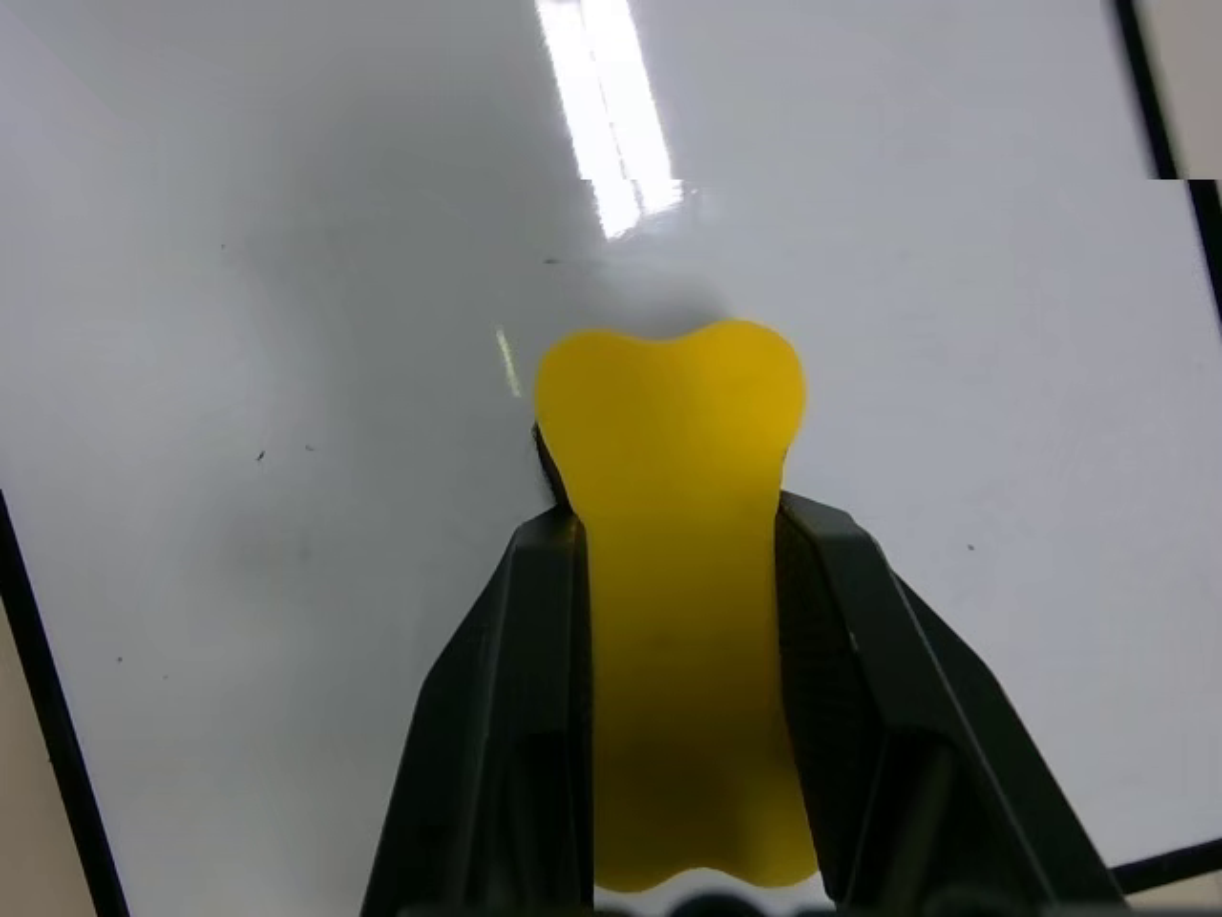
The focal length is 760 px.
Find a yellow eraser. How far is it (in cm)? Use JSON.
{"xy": [673, 575], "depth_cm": 8.7}
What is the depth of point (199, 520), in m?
0.11
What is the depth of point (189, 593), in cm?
11.3
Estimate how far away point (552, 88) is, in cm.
11.2
